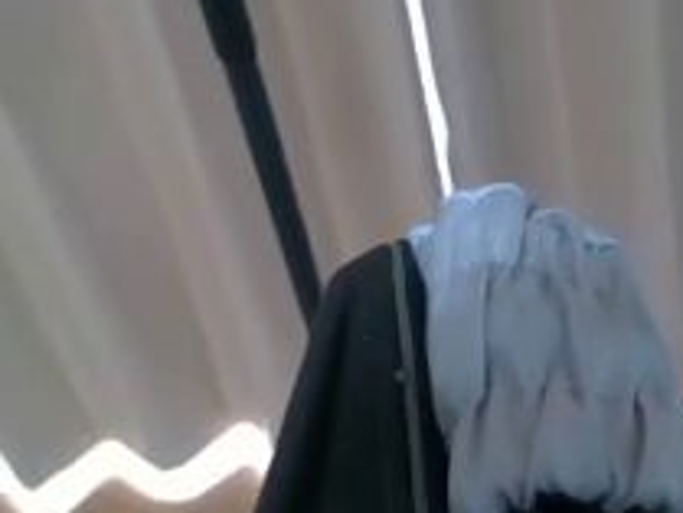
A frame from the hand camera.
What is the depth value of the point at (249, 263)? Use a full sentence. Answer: The camera is separated from the point at (249, 263) by 46.3 inches.
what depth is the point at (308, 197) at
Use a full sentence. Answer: From where the picture was taken, the point at (308, 197) is about 45.4 inches away.
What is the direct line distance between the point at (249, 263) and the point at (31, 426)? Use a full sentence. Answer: The vector from the point at (249, 263) to the point at (31, 426) has a length of 16.8 inches.
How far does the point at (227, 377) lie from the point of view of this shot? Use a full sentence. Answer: The distance from the camera to the point at (227, 377) comes out to 53.2 inches.
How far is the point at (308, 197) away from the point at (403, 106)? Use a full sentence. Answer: distance from the point at (308, 197) to the point at (403, 106) is roughly 6.6 inches
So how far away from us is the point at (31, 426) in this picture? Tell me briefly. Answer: The point at (31, 426) is at a depth of 54.6 inches.
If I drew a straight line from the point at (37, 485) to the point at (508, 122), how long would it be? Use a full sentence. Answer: The estimated distance from the point at (508, 122) to the point at (37, 485) is 32.0 inches.
